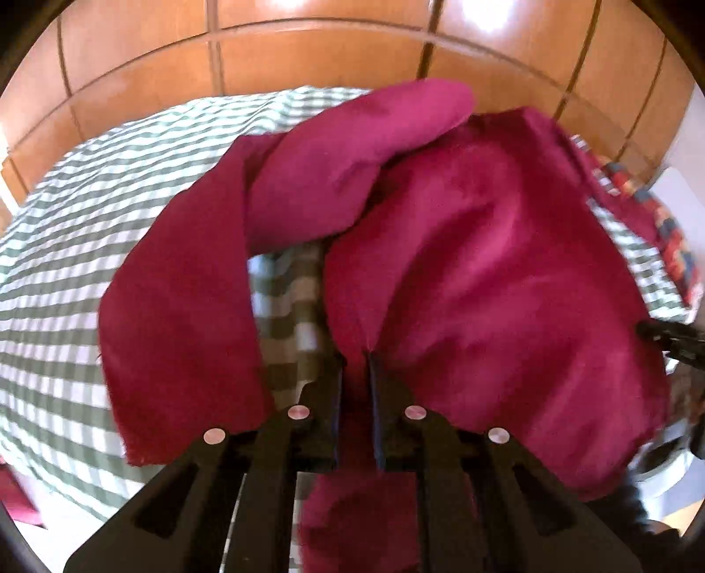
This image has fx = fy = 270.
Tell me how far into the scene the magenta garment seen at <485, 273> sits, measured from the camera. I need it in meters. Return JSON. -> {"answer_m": 0.118}
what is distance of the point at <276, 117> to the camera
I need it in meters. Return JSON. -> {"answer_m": 0.233}
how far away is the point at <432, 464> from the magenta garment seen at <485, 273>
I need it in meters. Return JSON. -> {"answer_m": 0.095}
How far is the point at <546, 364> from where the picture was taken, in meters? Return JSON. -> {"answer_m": 0.097}
